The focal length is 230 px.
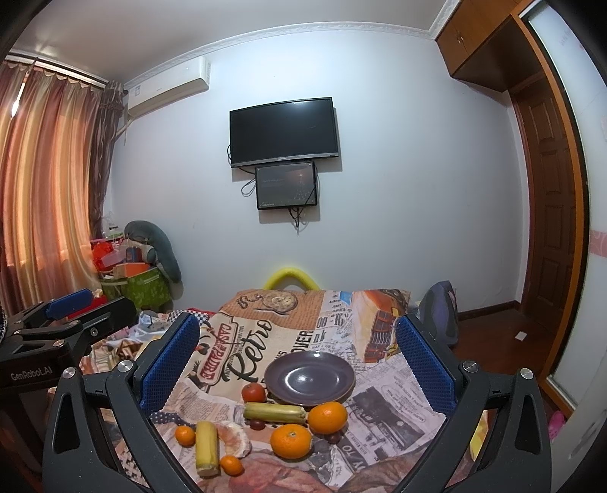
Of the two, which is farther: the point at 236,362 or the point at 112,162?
the point at 112,162

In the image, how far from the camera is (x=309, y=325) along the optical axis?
70.9cm

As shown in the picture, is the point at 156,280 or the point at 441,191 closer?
the point at 441,191

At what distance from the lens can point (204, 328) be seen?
0.627 m

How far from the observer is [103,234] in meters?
1.575

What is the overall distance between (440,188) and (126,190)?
8.504 feet

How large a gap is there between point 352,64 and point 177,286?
7.348 feet

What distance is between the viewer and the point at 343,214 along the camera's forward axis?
1521mm

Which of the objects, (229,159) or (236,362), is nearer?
(236,362)

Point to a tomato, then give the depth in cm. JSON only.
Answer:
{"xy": [253, 393], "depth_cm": 38.2}

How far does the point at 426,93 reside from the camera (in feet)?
4.200

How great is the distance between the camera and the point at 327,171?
4.877ft

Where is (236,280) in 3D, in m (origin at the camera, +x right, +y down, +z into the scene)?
(-0.438, 0.215, 1.681)

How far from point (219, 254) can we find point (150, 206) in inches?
30.27

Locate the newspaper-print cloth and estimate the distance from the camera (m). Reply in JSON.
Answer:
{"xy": [243, 353], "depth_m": 0.563}

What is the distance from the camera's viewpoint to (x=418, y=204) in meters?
1.443

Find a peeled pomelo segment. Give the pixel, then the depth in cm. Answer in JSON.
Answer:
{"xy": [235, 442], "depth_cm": 26.9}

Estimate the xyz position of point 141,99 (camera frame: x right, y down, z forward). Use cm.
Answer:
(-135.7, -132.9, 138.6)

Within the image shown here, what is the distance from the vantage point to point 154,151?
1598 millimetres

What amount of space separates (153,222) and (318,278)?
1.412 meters
